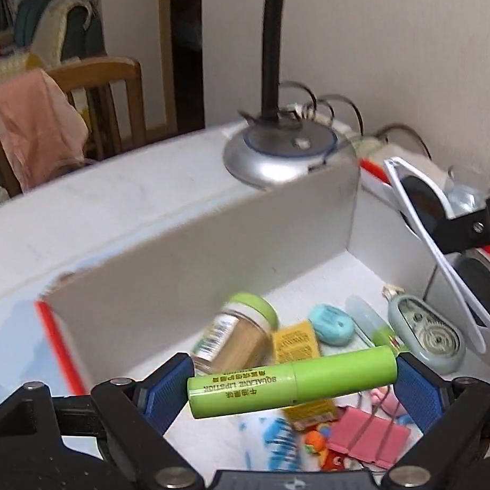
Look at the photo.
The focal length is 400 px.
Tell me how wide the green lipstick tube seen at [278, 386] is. Approx. 1.5 centimeters.
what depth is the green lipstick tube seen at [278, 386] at Approx. 13.4 centimeters.
